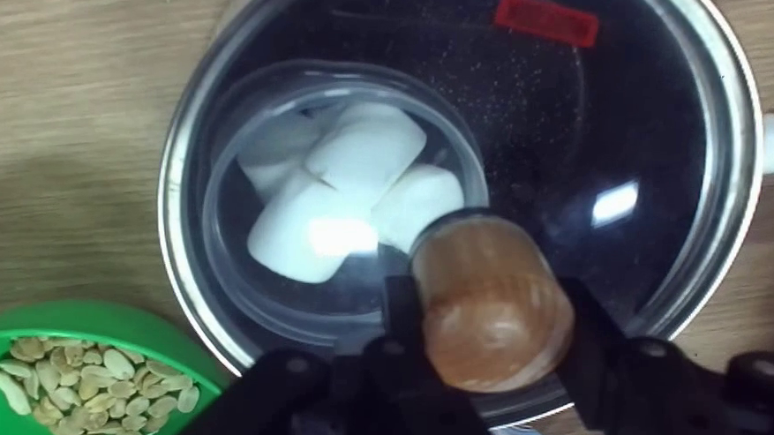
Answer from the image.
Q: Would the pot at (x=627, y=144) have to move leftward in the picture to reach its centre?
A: Yes.
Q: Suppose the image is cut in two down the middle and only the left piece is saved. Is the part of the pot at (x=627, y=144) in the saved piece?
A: No.
